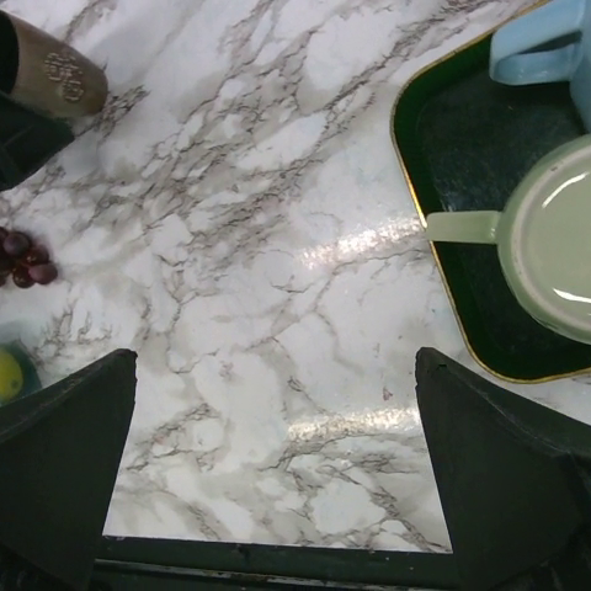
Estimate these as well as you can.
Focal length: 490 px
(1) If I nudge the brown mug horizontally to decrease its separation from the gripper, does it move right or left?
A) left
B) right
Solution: B)
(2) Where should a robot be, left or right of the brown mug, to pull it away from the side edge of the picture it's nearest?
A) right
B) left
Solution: A)
